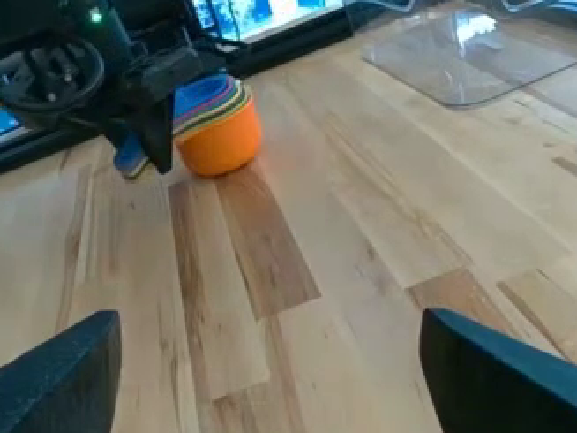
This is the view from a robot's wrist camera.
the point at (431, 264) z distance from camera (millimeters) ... 353
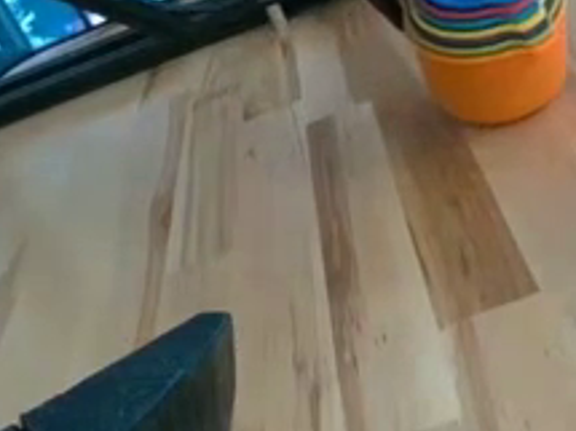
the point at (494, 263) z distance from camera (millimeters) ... 370
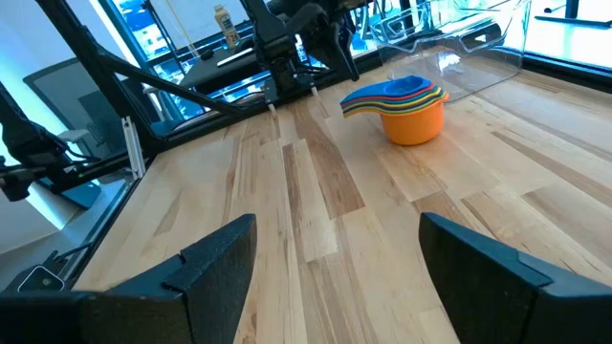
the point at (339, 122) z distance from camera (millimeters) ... 552
